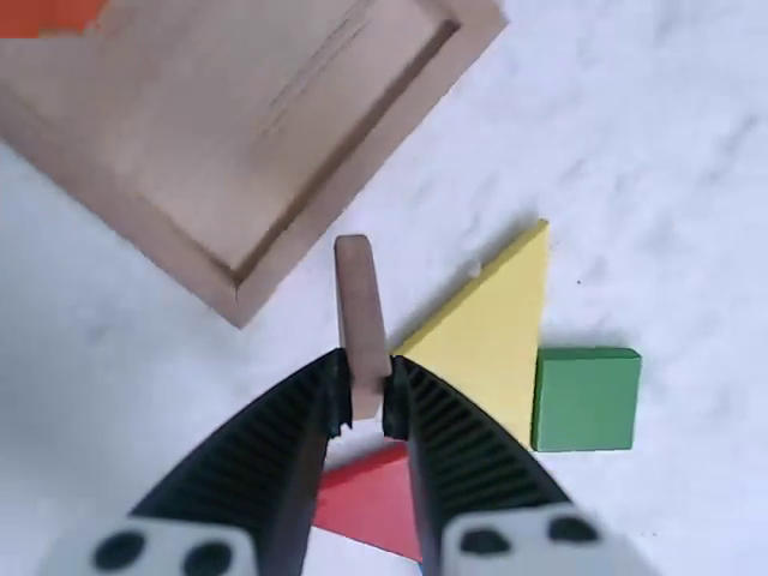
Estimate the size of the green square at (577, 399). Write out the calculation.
Physical size ≈ 3.3 cm
Edges: (534, 399), (636, 399)
Size in the image = 636 - 534 = 102 px
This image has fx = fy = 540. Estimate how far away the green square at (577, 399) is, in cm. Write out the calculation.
Distance = focal length · physical size / size in the image = 540 · 3.3 / 102 = 17.5 cm
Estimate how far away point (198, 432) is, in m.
0.188
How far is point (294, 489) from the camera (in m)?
0.089
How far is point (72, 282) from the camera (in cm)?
17.1
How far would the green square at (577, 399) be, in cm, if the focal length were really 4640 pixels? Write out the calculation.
Distance = focal length · physical size / size in the image = 4640 · 3.3 / 102 = 150.1 cm
